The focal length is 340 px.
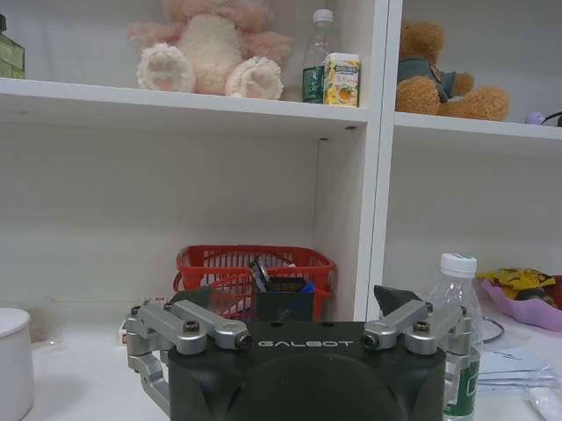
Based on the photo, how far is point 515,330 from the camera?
0.61 m

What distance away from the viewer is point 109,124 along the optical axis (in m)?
0.58

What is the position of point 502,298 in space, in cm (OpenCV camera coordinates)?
(44.1, 16.7, 66.3)

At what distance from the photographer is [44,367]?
16.83 inches

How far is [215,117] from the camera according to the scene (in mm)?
475

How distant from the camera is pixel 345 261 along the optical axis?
1.712 feet

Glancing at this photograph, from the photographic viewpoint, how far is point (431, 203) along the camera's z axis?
2.453 feet

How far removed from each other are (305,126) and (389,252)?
37.3cm

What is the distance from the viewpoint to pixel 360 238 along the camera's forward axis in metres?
0.47

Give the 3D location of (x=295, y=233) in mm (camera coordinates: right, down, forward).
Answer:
(38, 42, 703)

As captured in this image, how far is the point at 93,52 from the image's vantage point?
0.61 metres

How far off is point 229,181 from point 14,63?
1.242ft

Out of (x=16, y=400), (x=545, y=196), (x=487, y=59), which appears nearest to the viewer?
(x=16, y=400)

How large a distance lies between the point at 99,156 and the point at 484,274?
0.84 metres

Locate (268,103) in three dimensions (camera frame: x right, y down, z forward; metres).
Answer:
(-0.011, -0.139, 0.433)

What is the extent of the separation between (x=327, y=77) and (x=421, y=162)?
0.35m

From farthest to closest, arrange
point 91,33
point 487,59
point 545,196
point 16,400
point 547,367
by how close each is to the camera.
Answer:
point 545,196
point 487,59
point 91,33
point 547,367
point 16,400

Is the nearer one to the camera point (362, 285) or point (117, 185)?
point (362, 285)

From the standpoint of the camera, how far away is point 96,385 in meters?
0.40

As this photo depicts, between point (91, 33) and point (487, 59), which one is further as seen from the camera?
point (487, 59)

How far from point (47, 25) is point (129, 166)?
0.28 m

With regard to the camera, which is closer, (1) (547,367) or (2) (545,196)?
(1) (547,367)

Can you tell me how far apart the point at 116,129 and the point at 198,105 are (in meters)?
0.29
